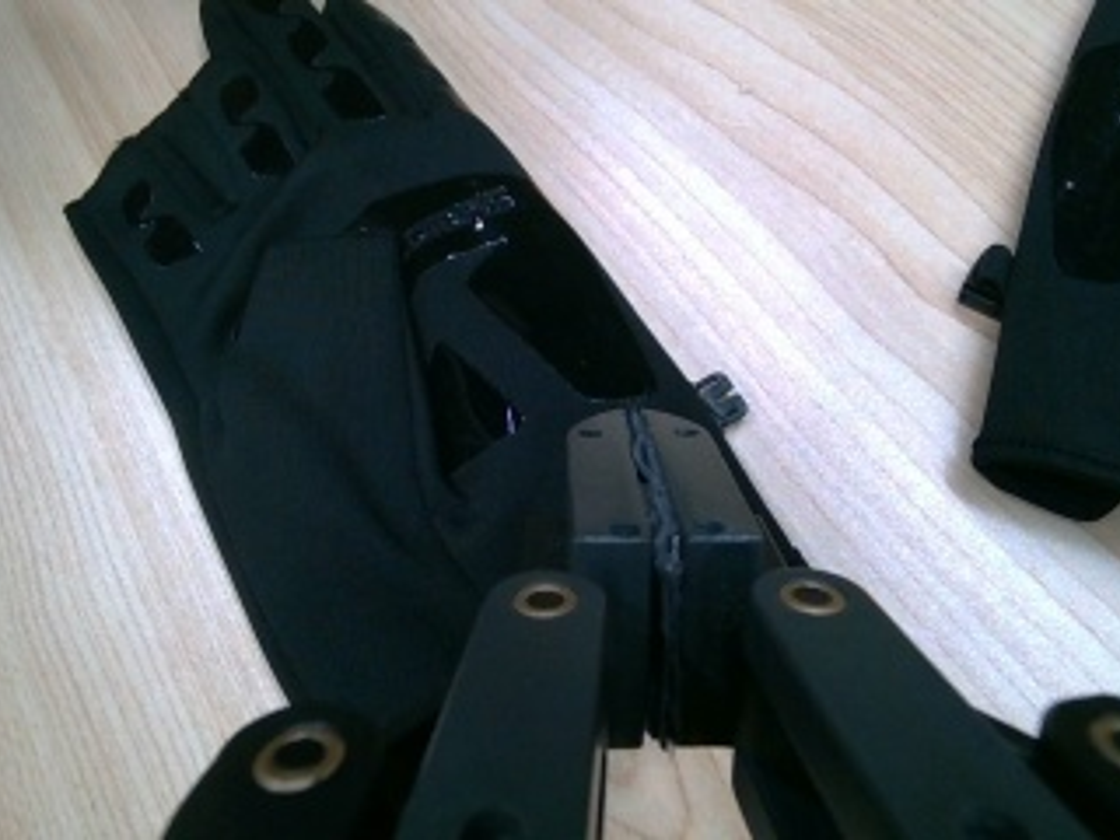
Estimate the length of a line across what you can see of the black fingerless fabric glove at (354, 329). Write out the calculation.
Physical size: about 9.6 cm
Edge pixels: (188, 464), (531, 186)
Size in pixels = sqrt((531 - 188)^2 + (464 - 186)^2) = 442 px
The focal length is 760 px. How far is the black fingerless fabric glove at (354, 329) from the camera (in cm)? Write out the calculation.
Distance from the camera = focal length * physical size / size in pixels = 760 * 9.6 / 442 = 16.5 cm
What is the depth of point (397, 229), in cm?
16.9
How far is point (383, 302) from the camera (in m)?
0.161
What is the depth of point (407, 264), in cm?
16.5
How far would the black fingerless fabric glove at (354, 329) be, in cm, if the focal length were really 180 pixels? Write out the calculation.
Distance from the camera = focal length * physical size / size in pixels = 180 * 9.6 / 442 = 3.9 cm
